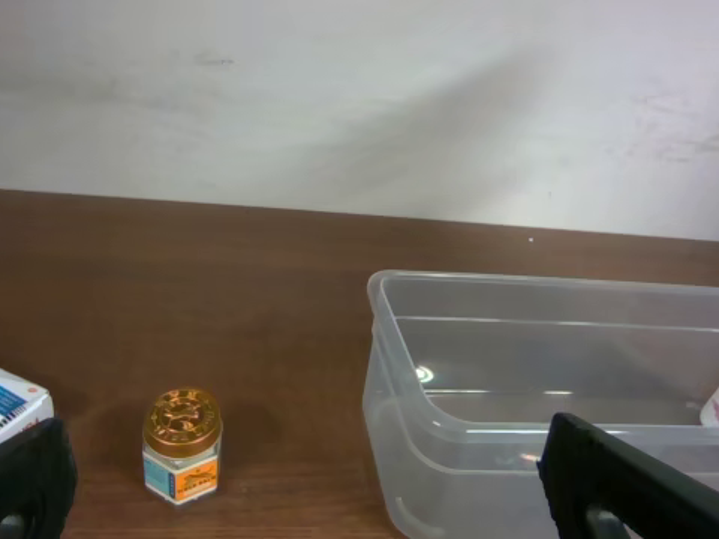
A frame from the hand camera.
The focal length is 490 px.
0.02 m of clearance, enough for the gold lid located at column 183, row 419?
Answer: no
So how far away from us is the container located at column 523, row 346 in this picture? In meters, please.
Answer: 0.348 m
